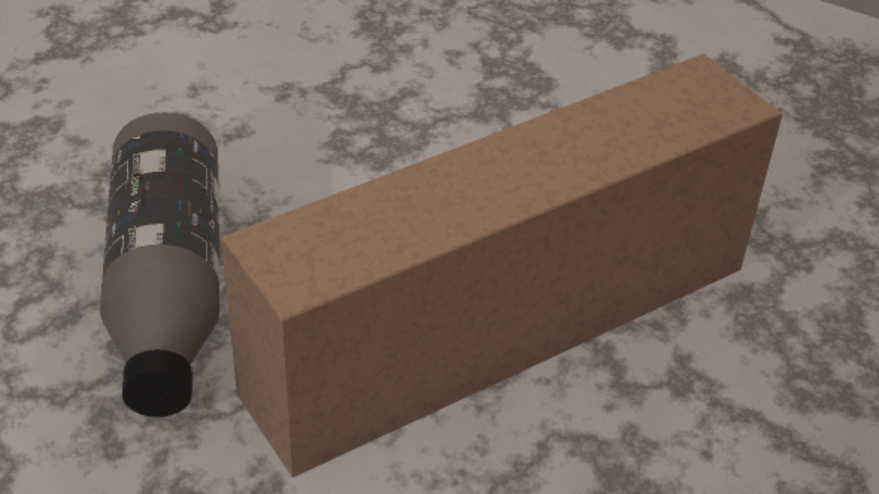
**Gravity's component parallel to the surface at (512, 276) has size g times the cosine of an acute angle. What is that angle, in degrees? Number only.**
0

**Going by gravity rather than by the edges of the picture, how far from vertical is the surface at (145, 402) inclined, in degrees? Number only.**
0

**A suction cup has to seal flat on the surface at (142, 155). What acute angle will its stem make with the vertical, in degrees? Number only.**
17

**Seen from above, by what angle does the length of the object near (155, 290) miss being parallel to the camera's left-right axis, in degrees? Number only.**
83

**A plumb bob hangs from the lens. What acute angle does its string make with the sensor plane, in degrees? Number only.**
44

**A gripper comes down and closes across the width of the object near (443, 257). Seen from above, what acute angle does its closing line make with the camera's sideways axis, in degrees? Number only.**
56

